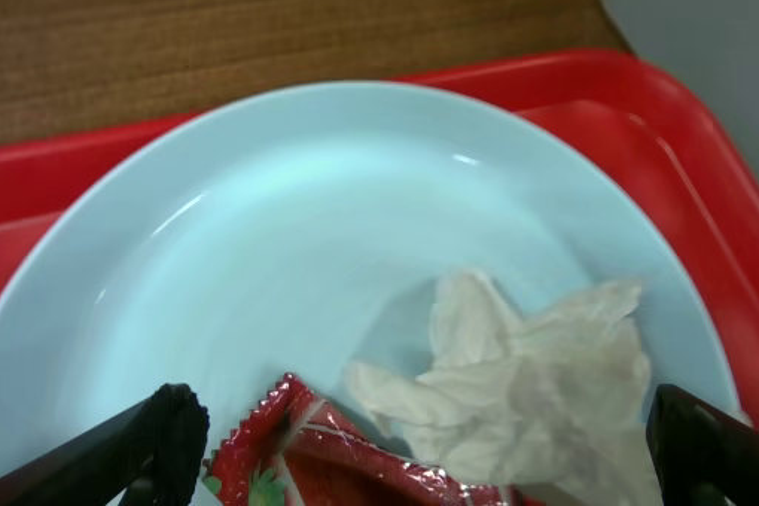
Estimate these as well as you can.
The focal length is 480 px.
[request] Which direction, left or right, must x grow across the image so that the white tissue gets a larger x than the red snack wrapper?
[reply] right
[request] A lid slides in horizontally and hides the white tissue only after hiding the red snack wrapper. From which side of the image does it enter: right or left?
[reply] left
